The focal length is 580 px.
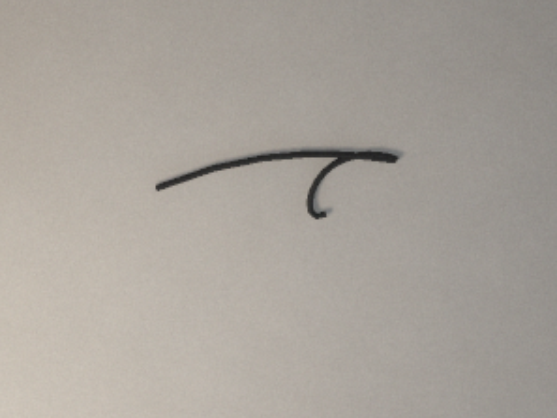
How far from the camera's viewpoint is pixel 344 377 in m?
0.44

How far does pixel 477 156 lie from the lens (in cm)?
39.2

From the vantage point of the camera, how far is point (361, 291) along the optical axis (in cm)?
41.9

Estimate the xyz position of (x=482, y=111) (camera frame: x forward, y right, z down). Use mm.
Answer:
(383, 130, -61)

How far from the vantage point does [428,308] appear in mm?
426

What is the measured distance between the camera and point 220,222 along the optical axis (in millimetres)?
399

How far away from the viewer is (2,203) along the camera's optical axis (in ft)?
1.27

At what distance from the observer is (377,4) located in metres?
0.36

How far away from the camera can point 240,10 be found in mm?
358

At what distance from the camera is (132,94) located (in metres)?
0.37
